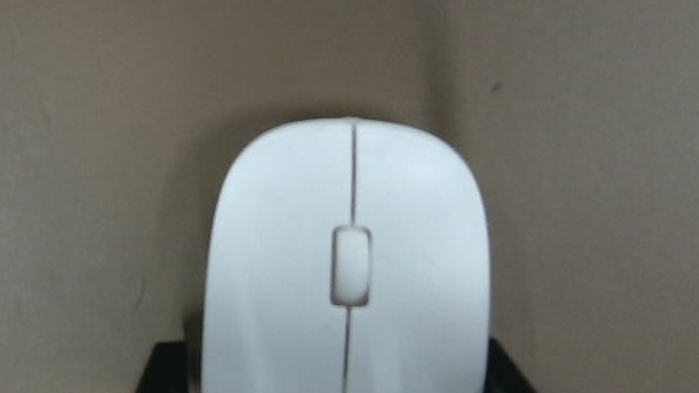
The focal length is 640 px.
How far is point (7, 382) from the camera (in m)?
0.158
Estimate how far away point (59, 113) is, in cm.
14.2
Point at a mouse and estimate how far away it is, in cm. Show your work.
Pixel: (348, 304)
Edge pixels: (206, 293), (488, 293)
Apparent span = 488 - 206 = 282 px
Real span ≈ 5.6 cm
Distance = focal length × real span / apparent span = 640 × 5.6 / 282 = 12.7 cm
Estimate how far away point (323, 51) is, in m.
0.138
